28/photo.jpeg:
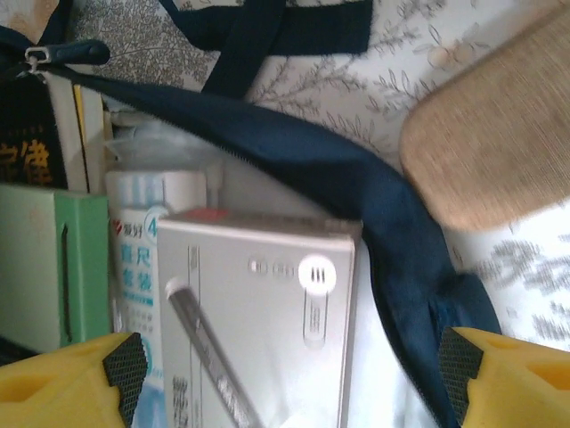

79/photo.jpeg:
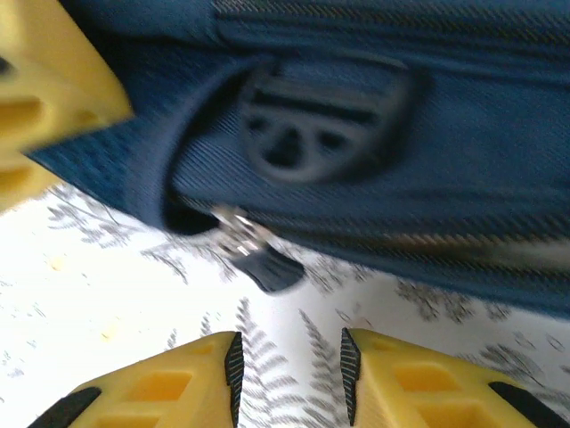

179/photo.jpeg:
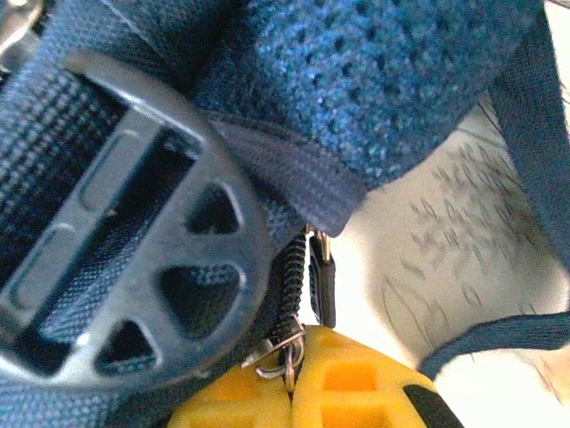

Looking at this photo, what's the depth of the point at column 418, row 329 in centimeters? Depth: 11.7 cm.
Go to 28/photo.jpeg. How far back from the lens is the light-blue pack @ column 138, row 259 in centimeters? 19.8 cm.
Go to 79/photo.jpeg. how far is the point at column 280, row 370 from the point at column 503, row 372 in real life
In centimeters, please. Best guess: 8.8 cm.
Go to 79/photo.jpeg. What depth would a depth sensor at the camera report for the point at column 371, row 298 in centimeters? It's 15.4 cm away.
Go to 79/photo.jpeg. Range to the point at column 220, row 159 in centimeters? That's 7.0 cm.
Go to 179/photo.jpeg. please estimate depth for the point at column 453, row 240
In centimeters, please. Approximately 11.5 cm.
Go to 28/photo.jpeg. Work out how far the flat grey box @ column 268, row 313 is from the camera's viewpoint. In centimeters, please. I'd say 13.7 cm.
